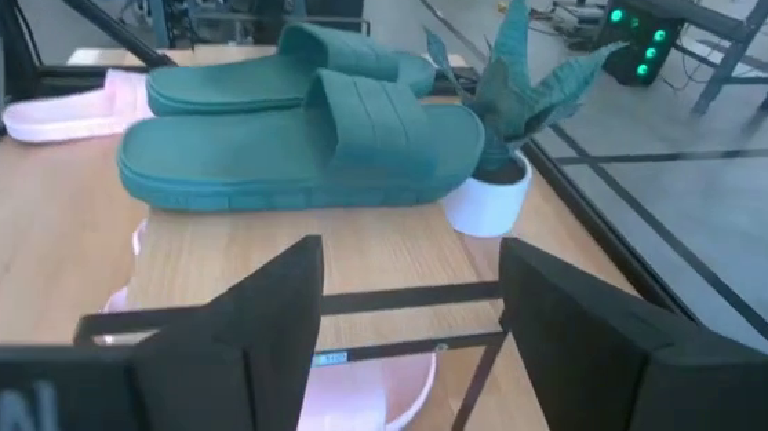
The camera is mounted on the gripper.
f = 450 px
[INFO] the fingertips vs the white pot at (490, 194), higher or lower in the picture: lower
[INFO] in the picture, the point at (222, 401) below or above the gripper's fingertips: below
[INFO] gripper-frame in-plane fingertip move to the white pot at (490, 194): 0.123 metres to the right, 0.114 metres down
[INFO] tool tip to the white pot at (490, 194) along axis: 0.351 metres
